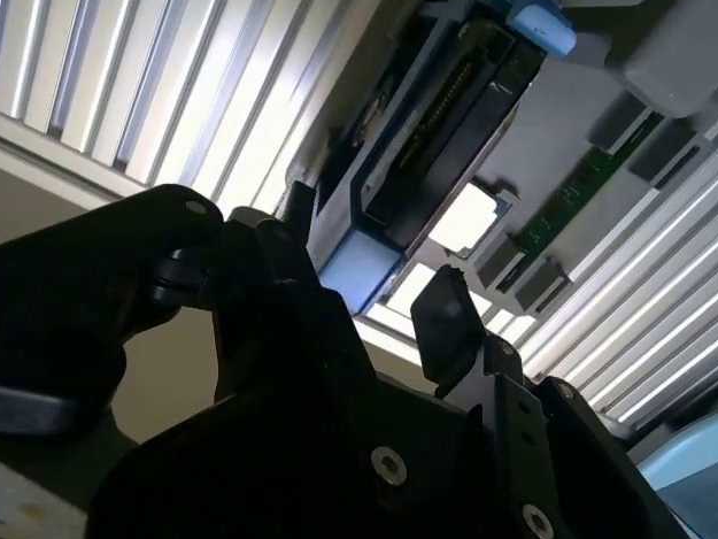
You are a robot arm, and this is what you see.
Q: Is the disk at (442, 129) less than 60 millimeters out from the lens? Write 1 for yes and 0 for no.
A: 0
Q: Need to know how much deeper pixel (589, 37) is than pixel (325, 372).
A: around 80 millimeters
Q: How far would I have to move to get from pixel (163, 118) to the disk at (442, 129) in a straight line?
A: around 208 millimeters
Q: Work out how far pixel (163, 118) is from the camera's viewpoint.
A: around 271 millimeters
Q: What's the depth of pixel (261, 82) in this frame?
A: around 262 millimeters
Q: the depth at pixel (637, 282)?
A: around 337 millimeters
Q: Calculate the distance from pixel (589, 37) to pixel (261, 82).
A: around 176 millimeters
